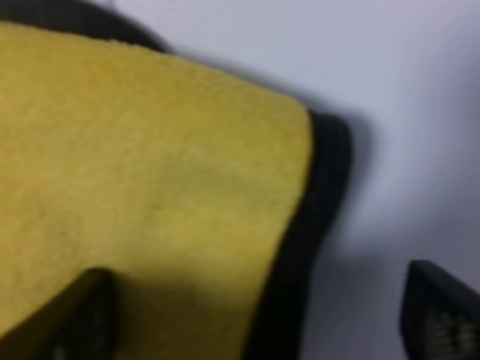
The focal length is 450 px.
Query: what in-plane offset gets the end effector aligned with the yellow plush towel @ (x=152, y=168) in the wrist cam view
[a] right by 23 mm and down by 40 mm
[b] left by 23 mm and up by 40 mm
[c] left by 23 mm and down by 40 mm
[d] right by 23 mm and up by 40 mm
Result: [b] left by 23 mm and up by 40 mm
